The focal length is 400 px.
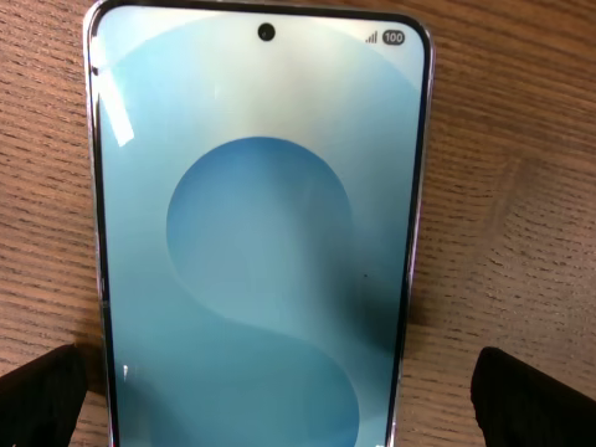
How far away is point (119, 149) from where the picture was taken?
0.086 m

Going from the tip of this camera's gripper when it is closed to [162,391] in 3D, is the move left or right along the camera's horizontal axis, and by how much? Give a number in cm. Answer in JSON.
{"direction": "left", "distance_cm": 3.0}

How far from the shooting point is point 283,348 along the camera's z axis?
0.101 meters

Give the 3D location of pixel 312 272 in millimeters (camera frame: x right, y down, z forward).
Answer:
(3, 12, 98)

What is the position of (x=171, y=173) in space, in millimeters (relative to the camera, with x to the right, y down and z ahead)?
(-28, -11, 88)

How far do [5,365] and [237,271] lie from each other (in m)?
0.062

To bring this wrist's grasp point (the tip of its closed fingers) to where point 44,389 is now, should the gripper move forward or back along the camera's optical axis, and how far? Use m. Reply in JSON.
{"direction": "back", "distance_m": 0.018}

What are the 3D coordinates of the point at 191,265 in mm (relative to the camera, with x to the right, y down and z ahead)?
(-25, 10, 94)

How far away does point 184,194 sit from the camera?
9.0 centimetres

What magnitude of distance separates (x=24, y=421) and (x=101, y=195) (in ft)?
0.154

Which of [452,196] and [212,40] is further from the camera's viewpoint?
[452,196]

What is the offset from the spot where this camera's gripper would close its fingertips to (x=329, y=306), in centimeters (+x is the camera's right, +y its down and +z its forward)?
(1.2, -1.3, 0.6)

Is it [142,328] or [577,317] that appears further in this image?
[577,317]

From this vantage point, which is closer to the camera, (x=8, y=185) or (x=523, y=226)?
(x=8, y=185)

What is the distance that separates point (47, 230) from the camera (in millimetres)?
90

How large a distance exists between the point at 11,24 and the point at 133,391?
87 millimetres

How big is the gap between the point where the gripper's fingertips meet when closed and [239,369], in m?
0.013

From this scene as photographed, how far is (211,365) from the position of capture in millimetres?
100

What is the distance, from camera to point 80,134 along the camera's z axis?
0.287 ft

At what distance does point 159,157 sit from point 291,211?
0.104ft

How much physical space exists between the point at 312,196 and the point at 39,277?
0.067m

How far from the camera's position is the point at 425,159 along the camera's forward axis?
99 mm

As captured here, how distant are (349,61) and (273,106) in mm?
19

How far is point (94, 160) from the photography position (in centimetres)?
8.8

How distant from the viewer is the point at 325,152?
91 mm
